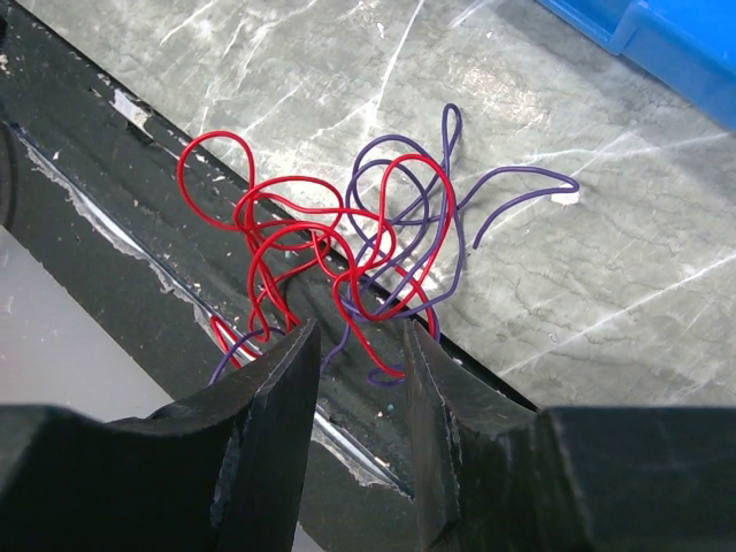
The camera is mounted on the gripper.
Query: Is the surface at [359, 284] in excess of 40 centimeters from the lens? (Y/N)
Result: N
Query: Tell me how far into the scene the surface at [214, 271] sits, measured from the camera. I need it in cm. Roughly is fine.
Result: 23 centimeters
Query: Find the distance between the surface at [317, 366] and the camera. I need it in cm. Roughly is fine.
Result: 15 centimeters
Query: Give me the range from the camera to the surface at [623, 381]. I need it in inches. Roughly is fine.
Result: 6 inches
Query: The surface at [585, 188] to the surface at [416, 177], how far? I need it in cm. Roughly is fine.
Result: 6 centimeters
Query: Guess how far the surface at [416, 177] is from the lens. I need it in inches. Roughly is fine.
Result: 7 inches
